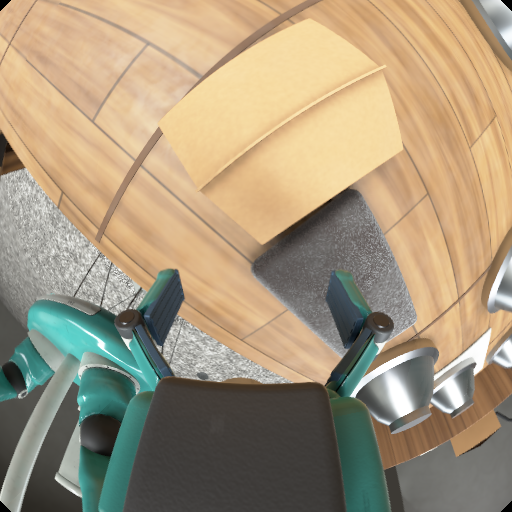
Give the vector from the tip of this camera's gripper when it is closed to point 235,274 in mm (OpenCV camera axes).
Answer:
(-28, 7, 162)

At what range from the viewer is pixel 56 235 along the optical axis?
112.7 cm

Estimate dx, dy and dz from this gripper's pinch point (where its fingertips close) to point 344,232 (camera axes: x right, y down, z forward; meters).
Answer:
(0.103, -0.046, 0.096)

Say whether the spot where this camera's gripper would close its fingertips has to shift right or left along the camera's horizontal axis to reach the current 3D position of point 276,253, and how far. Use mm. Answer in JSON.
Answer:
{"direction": "right", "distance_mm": 25}

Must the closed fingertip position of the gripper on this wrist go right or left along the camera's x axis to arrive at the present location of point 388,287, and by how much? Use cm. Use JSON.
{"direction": "right", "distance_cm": 19.4}

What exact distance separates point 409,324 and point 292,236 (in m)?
0.288

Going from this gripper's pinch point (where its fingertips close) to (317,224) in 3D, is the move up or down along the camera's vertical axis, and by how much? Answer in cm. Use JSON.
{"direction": "up", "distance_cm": 5.4}

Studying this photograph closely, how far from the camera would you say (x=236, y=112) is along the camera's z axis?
13.6 centimetres

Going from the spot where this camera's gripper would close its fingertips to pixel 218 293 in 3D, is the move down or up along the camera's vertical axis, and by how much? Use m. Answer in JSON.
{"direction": "down", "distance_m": 0.038}

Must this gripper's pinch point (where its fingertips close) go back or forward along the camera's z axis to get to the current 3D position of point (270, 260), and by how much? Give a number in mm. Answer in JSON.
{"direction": "forward", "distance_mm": 118}

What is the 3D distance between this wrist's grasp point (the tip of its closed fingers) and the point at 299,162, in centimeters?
10.0

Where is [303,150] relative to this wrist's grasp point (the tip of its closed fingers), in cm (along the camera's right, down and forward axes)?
(3.7, -9.9, 1.2)

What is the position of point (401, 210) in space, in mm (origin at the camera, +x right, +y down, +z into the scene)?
(201, -63, 243)

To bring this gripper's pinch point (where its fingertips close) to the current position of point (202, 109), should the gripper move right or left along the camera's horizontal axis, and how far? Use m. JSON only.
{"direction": "left", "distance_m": 0.043}

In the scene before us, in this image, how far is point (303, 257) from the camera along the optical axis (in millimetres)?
248

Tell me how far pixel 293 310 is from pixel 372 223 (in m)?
0.157

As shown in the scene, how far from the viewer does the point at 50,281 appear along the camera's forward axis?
4.435ft

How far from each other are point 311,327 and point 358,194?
20.2 centimetres

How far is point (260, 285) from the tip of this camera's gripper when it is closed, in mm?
171

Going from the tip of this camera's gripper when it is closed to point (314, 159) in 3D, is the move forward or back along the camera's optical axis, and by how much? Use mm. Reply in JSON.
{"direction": "forward", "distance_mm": 19}
